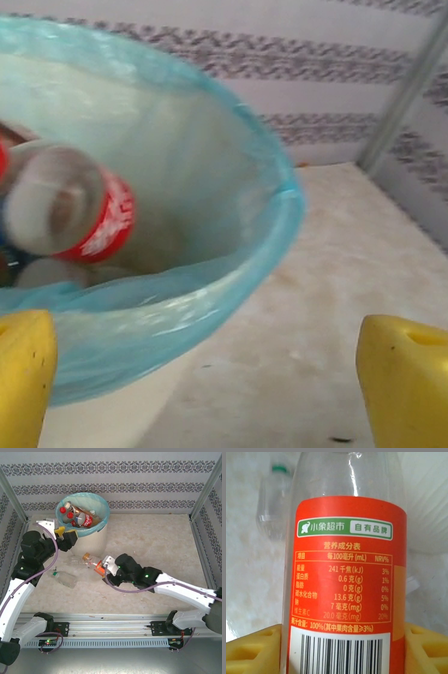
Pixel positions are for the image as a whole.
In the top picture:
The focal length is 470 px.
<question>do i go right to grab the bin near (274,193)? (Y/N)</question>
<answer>Y.</answer>
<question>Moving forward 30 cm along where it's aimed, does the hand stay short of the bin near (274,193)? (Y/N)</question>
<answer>N.</answer>
